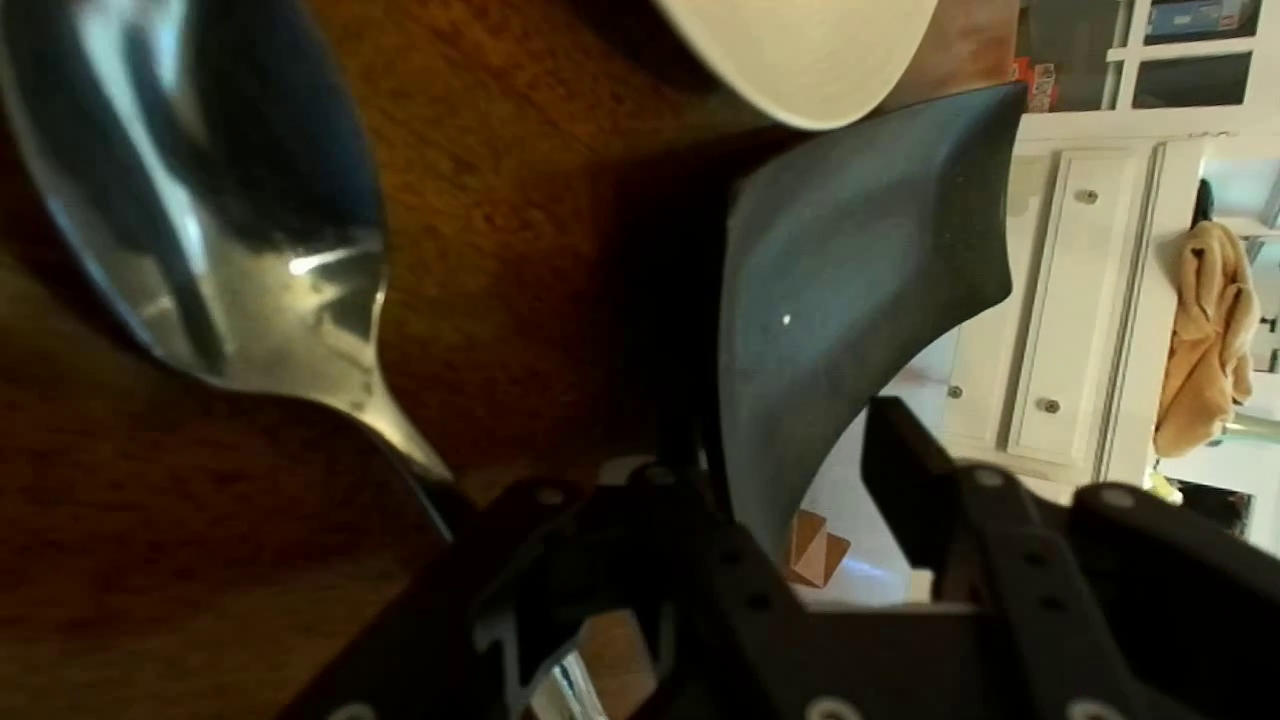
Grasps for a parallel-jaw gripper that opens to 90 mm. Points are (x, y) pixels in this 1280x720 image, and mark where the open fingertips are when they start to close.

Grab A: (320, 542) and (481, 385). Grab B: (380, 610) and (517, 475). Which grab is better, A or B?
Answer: A

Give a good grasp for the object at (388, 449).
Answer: [[353, 515], [458, 414]]

